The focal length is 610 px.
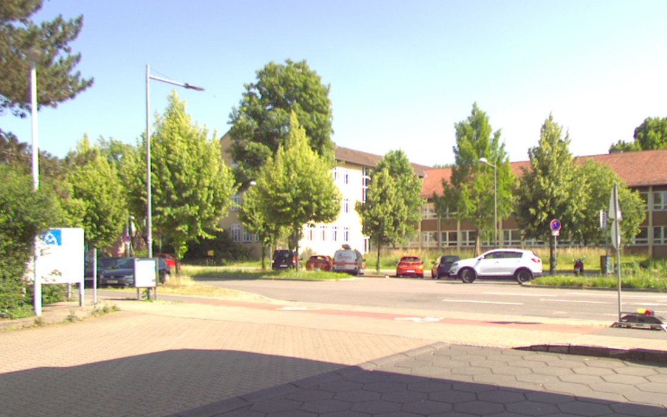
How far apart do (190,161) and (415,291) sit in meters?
11.2

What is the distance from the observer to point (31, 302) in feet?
44.3

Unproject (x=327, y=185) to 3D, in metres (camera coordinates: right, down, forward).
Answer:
(-0.28, -1.20, 33.73)

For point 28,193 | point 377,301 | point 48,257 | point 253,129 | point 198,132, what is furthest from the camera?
point 253,129

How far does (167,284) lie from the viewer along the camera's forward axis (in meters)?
27.7

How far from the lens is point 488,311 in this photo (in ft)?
56.7

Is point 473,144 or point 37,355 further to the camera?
point 473,144

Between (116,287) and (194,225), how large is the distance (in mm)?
4326

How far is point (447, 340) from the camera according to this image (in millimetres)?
9362

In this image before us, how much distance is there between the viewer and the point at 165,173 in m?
26.6

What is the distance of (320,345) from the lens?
9262 millimetres

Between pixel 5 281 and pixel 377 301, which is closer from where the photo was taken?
pixel 5 281

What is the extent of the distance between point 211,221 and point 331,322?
1735 cm

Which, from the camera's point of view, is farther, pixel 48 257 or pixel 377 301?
pixel 377 301

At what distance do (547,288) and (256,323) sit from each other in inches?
629

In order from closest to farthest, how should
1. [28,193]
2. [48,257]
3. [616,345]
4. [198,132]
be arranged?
[616,345]
[28,193]
[48,257]
[198,132]

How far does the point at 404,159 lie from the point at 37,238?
2143 inches

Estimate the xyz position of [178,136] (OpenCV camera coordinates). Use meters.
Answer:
(-6.62, -2.96, 27.22)

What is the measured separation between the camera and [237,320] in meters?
13.4

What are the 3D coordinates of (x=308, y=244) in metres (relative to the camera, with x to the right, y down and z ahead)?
(-2.82, 4.21, 71.73)

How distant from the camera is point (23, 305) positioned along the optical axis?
13.7 m

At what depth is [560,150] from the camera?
3286 cm

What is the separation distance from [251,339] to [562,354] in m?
4.97
